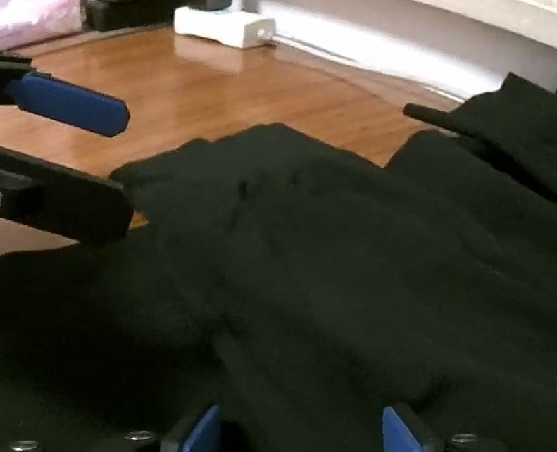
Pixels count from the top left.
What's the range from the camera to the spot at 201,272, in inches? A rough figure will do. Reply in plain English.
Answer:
In this image, the depth of the spot at 201,272 is roughly 8 inches.
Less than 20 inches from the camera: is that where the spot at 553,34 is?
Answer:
Yes
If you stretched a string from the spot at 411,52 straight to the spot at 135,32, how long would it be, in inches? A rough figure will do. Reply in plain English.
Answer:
As the crow flies, the spot at 411,52 to the spot at 135,32 is 14 inches.
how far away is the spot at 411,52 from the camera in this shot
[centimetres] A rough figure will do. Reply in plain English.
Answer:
The spot at 411,52 has a depth from the camera of 48 centimetres.
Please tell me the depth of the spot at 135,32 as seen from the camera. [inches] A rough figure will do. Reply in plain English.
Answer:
The distance from the camera to the spot at 135,32 is 25 inches.
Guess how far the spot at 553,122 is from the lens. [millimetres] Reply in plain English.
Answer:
Relative to the camera, the spot at 553,122 sits at a depth of 344 millimetres.
